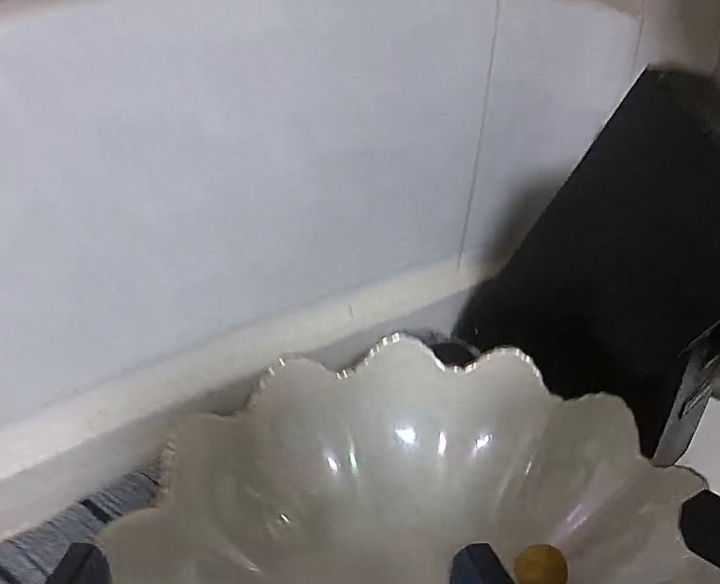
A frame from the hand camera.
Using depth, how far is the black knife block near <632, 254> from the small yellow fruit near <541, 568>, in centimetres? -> It comes to 16.0 cm.
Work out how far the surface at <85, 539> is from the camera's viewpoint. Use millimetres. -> 249 mm or so.
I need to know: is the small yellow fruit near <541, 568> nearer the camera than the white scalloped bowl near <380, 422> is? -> Yes.
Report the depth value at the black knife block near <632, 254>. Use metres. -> Approximately 0.265 m.
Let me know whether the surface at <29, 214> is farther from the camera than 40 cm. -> No.
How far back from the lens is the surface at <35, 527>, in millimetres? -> Somewhere near 253 mm.
